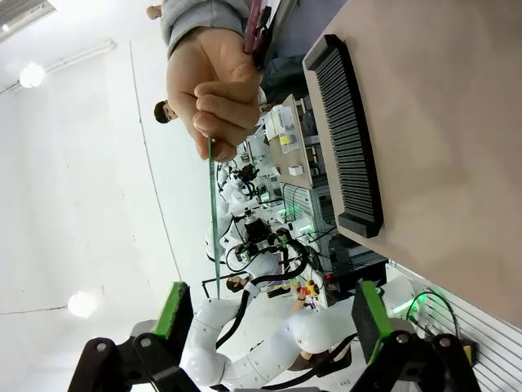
1. Camera-wise, pixel 306,347 or pixel 12,175, which is closer?
Pixel 306,347.
2. Need depth of pixel 122,110 from the camera.
4.89 m.
3. Length of the straight line joining pixel 60,121 and pixel 28,231?
2.17 m.
4. Pixel 306,347 from pixel 119,161, distance?
5.15 m.
5. please estimate depth for pixel 28,231
4.28 m.
6. Looking at this photo, what's the depth of pixel 119,161?
4.92 m.
7. Pixel 12,175 and pixel 122,110: distance?
2.57 m.
